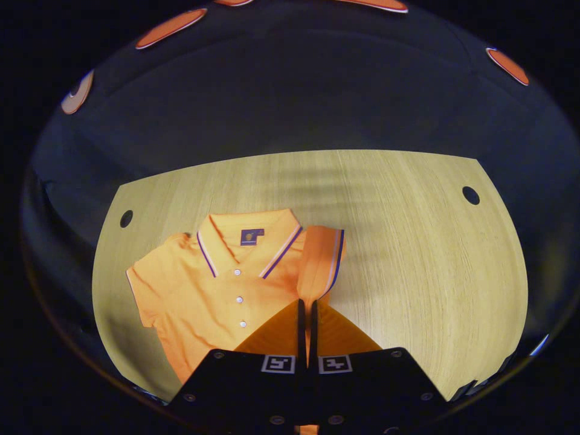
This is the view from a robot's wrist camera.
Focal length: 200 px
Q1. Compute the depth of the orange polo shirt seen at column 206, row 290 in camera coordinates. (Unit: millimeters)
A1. Looks like 271 millimeters.

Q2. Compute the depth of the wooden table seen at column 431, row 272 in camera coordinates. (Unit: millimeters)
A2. Close to 243 millimeters.

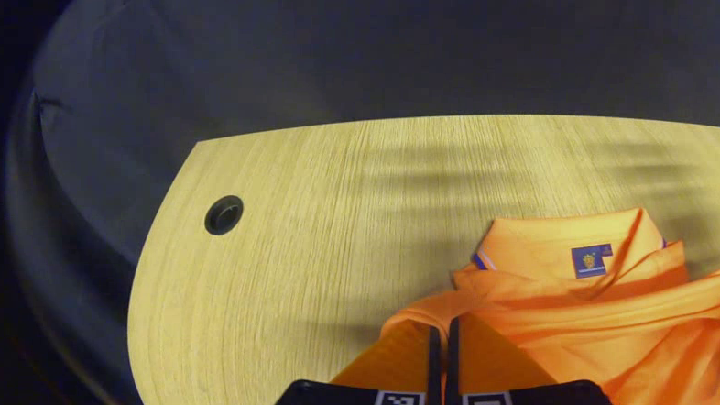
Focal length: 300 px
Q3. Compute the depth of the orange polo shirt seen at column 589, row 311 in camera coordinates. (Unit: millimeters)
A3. Looks like 140 millimeters.

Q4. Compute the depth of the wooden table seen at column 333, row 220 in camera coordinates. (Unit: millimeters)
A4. Close to 273 millimeters.

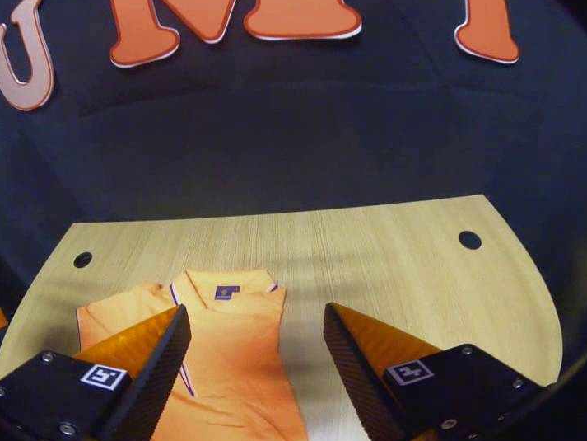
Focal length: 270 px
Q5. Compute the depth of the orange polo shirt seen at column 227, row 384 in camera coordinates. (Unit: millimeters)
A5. Looks like 288 millimeters.

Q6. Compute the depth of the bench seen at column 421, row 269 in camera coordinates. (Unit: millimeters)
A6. Close to 430 millimeters.

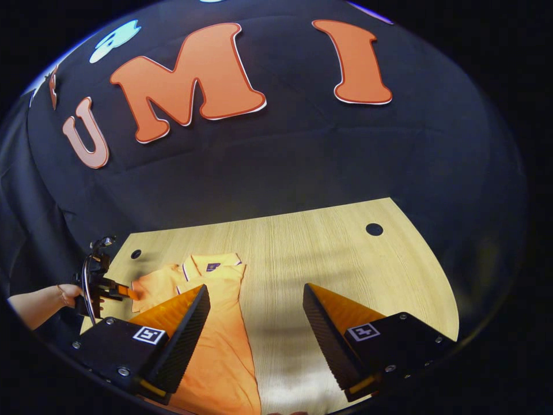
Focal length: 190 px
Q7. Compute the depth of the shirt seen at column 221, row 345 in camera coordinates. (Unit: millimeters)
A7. Looks like 277 millimeters.

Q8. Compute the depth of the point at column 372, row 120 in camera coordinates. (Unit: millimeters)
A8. Close to 381 millimeters.

